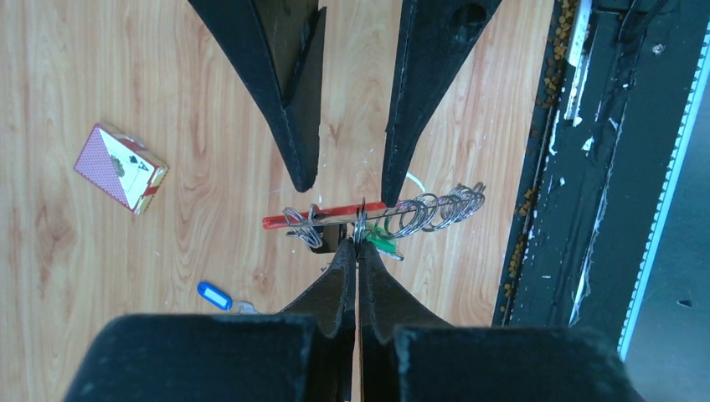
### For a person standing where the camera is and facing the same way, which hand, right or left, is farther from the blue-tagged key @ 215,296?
right

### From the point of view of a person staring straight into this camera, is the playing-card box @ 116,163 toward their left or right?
right

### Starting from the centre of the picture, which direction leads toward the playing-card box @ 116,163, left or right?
left

